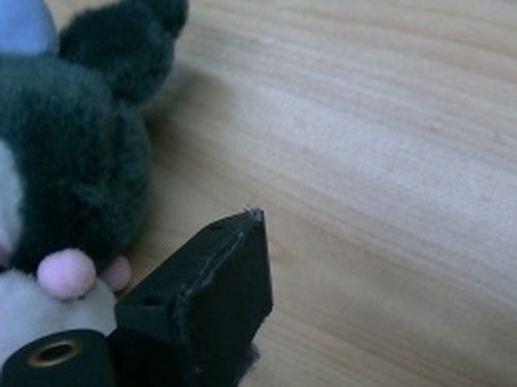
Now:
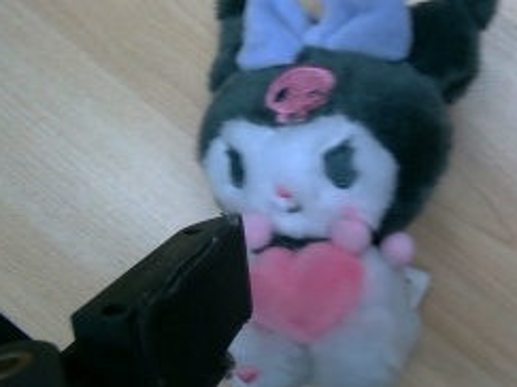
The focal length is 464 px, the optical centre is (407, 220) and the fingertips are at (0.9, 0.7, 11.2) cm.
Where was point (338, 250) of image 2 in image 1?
out of view
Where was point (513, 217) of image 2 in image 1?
[280, 229]
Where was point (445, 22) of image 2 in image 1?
[111, 16]
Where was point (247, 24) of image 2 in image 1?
out of view
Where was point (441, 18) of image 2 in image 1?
[104, 13]
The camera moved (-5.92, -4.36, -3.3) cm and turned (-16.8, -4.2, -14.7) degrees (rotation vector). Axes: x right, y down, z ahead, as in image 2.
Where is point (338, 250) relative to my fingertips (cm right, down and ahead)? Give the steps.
In image 1: out of view, so can't triangulate
Estimated depth ≈ 11.9 cm
Right of the camera = (x − centre x) × depth ÷ focal length = (338 − 407) × 11.9 ÷ 464 = -1.8 cm
Down from the camera = (y − centre y) × depth ÷ focal length = (250 − 220) × 11.9 ÷ 464 = 0.8 cm
Offset = (right, down, depth) − fingertips = (-1.8, 0.8, 11.9) − (0.9, 0.7, 11.2) = (-2.7, 0.1, 0.7) cm
Between the fingers? maybe
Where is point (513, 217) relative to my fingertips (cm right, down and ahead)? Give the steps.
In image 1: (280, 229)
Lens distortion: small
Without the rotation = (280, 229) rotated by (16.8, 4.2, 14.7) degrees = (330, 62)
Shift in x = 330 − 513 = -183 px
Pixels from centre = 330 − 407 = -77 px
Depth = (focal length × move right − pixels from centre × move ahead) ÷ shift = (464 × (-5.92) − (-77) × (-3.3)) ÷ (-183) = (-2746.88 − 254.1) ÷ (-183) = -3000.98 ÷ (-183) = 16.4 cm
Right of the camera = (x − centre x) × depth ÷ focal length = (513 − 407) × 16.4 ÷ 464 = 3.7 cm
Down from the camera = (y − centre y) × depth ÷ focal length = (217 − 220) × 16.4 ÷ 464 = -0.1 cm
Offset = (right, down, depth) − fingertips = (3.7, -0.1, 16.4) − (0.9, 0.7, 11.2) = (2.8, -0.8, 5.2) cm
Between the fingers? no
